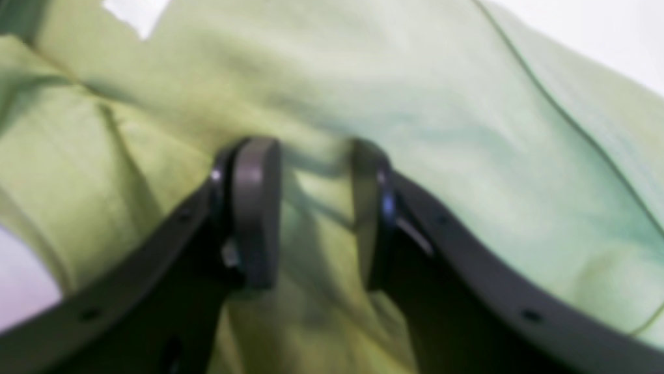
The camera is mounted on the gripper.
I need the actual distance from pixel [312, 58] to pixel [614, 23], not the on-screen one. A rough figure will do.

Approximately 11cm.

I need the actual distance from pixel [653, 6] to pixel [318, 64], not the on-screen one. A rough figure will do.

Approximately 13cm.

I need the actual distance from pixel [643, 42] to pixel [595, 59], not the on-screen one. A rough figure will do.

Approximately 2cm.

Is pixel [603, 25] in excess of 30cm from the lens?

No.

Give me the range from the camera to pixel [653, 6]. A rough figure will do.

Approximately 14cm.

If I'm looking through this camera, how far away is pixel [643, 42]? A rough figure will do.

Approximately 14cm.

